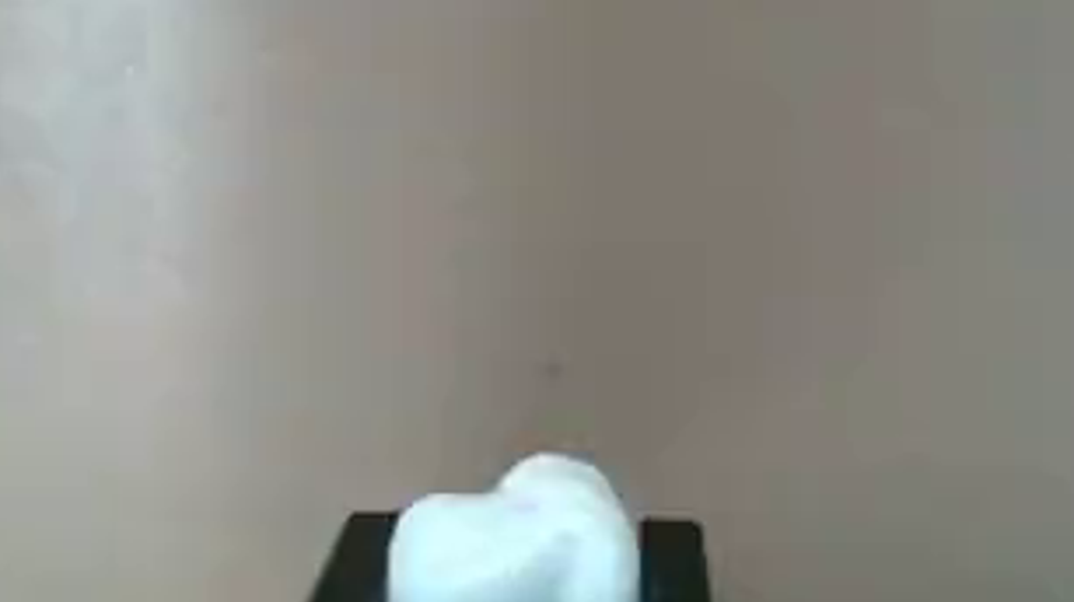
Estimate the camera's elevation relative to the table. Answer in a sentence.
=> The lens's height over the table is 21.5 centimetres.
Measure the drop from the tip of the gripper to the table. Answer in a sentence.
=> The tool tip's height over the table is 8.5 centimetres.
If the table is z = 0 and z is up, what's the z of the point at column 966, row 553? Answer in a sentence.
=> Relative to the table, the height of the point at column 966, row 553 is 0.0 centimetres.
